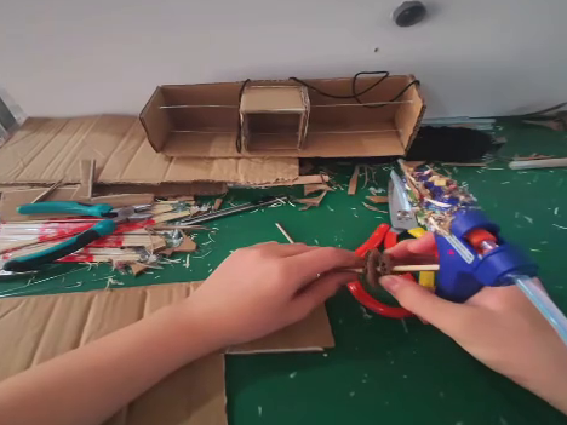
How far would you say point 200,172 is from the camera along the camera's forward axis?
1.442 feet

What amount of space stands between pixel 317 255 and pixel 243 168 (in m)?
0.212

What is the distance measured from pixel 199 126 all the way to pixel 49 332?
0.361 metres

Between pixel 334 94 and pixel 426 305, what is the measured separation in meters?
0.316

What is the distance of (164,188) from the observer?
446 millimetres

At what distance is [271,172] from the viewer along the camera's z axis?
0.432 meters

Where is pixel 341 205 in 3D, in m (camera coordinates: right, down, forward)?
(0.063, -0.012, 0.436)

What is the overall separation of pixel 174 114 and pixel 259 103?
162mm

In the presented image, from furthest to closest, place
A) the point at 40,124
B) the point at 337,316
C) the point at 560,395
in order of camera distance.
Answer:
the point at 40,124
the point at 337,316
the point at 560,395

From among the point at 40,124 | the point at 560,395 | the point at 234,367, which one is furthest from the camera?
the point at 40,124

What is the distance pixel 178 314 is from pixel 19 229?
27.3cm

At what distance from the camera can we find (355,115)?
1.635ft

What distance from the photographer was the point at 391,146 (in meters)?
0.470

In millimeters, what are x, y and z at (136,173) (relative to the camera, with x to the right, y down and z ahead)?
(-181, -64, 445)

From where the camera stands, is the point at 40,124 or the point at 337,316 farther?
the point at 40,124

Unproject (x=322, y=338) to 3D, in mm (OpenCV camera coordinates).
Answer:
(27, 122, 297)

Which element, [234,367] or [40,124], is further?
[40,124]

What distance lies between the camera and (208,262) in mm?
370

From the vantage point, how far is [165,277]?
35.4 centimetres

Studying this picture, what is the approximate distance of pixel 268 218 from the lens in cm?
41.8

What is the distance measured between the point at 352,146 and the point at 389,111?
0.086 m

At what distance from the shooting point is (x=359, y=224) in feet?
1.353
